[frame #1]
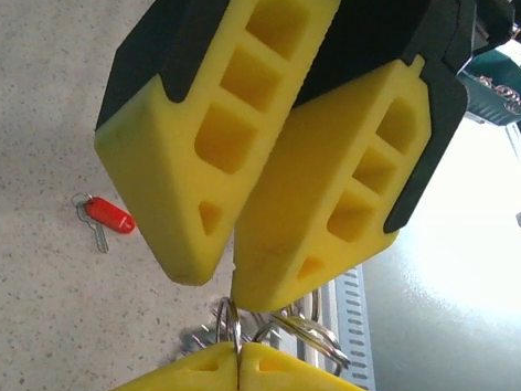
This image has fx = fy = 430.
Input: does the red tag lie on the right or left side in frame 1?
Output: left
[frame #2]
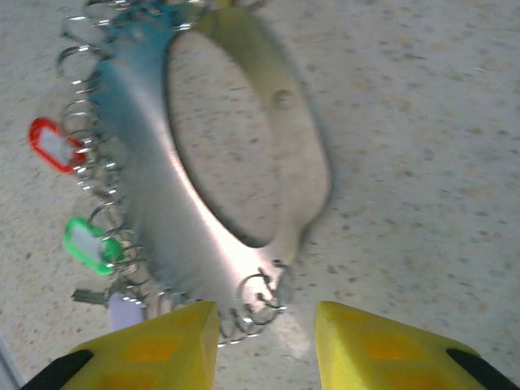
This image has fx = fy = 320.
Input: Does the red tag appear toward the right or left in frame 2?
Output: left
